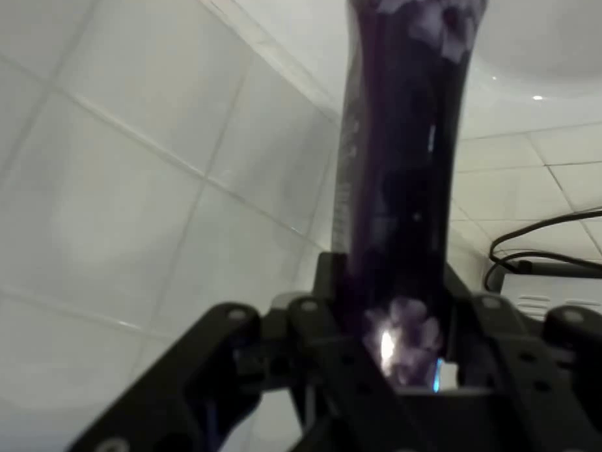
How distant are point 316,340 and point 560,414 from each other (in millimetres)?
46

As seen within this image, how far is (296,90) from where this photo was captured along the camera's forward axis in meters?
0.390

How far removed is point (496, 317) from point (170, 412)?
82 millimetres

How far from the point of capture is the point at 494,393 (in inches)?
3.82

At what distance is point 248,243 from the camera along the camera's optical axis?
35.9cm

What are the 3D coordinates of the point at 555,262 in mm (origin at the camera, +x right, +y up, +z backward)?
(313, -45, -593)

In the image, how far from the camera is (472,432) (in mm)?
86

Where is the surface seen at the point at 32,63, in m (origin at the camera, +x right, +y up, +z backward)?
(-0.143, 0.087, -0.253)

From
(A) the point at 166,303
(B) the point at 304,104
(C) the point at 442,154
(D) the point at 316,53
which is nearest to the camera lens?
(C) the point at 442,154

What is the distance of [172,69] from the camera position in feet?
1.018

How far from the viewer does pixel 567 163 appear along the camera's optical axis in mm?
395

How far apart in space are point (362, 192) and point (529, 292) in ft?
1.769

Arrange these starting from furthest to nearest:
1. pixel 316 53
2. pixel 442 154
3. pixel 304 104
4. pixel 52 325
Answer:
pixel 304 104
pixel 316 53
pixel 52 325
pixel 442 154

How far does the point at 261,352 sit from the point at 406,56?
0.088 m

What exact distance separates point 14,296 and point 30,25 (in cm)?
14.4

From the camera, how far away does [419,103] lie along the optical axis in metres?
0.133

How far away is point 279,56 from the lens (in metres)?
0.367

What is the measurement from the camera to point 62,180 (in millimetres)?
263

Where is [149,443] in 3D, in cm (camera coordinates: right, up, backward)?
(-2.6, -3.7, -8.0)

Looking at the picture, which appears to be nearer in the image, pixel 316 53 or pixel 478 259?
pixel 316 53

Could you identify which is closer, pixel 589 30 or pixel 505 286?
pixel 589 30

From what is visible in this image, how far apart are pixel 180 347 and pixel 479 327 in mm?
74

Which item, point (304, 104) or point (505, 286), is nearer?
point (304, 104)
